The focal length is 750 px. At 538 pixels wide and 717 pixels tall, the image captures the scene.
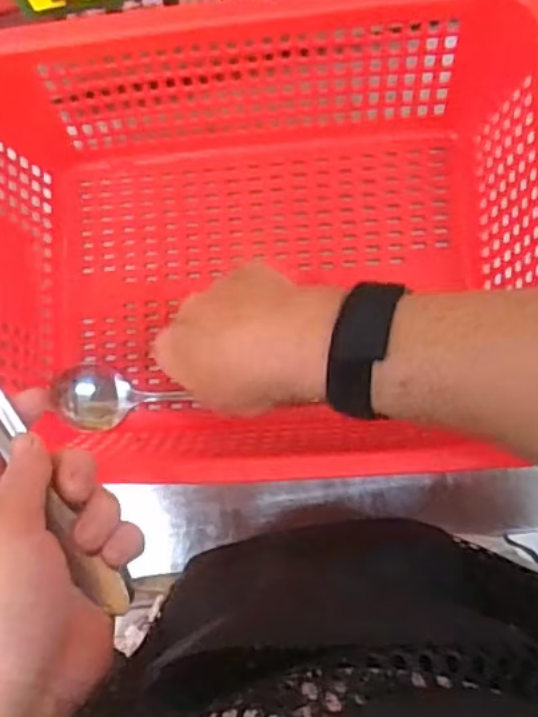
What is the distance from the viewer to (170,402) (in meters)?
0.515

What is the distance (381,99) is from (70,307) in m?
0.245

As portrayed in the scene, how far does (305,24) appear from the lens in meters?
0.458

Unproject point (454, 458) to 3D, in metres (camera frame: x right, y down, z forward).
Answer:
(0.090, 0.050, 0.372)

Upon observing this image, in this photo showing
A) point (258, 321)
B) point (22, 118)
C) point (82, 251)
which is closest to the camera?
point (258, 321)

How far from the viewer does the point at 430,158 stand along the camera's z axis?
51.1 centimetres

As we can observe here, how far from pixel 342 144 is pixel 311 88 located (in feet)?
0.137

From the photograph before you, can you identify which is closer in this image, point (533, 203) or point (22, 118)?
point (533, 203)

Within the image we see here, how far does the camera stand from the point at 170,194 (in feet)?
1.758

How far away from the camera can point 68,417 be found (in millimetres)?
478

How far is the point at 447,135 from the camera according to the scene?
0.508 meters

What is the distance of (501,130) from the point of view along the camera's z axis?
1.530 feet

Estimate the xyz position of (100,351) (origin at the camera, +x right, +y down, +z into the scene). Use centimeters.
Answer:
(-11.7, -0.4, 52.1)

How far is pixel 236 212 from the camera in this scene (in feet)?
1.711

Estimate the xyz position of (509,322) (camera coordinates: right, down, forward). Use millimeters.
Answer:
(97, -13, 316)

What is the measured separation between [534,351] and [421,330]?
1.84 inches

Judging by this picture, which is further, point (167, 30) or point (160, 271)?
point (160, 271)

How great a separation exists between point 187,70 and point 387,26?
11.9 centimetres

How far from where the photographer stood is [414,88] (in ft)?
1.614

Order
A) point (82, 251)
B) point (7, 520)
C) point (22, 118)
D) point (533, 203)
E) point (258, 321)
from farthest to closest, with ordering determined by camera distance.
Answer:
point (82, 251) > point (22, 118) > point (533, 203) > point (258, 321) > point (7, 520)

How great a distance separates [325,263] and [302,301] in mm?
157

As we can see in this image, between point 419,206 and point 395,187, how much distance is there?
0.020 metres
